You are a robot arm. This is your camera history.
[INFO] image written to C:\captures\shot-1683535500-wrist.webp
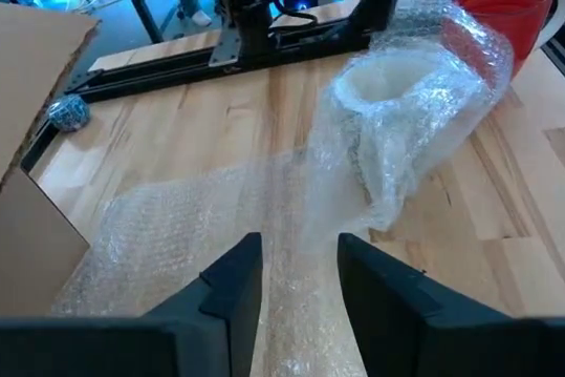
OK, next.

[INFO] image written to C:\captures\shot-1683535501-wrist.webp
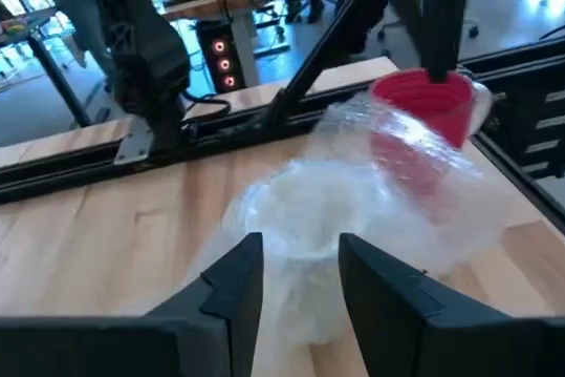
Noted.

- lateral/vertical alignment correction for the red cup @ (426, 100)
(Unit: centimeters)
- 13.3 centimeters to the right and 2.8 centimeters up, roughly.
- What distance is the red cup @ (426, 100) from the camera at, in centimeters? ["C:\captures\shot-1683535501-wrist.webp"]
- The red cup @ (426, 100) sits about 31.8 centimeters away.
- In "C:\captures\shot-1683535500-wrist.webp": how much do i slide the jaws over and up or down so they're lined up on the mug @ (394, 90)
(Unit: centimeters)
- Slide 9.6 centimeters to the right and 3.9 centimeters up.
